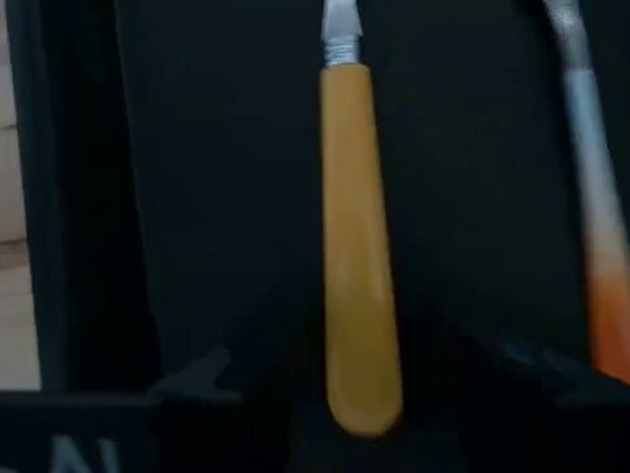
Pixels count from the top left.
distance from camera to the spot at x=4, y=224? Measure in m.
approximately 0.133 metres

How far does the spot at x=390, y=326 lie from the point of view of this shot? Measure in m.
approximately 0.101 metres

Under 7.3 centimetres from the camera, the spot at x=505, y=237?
no

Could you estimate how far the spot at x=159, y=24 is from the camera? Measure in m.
approximately 0.132 metres

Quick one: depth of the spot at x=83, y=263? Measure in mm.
approximately 117 millimetres

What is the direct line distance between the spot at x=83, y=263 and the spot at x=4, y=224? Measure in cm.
approximately 3.8 centimetres

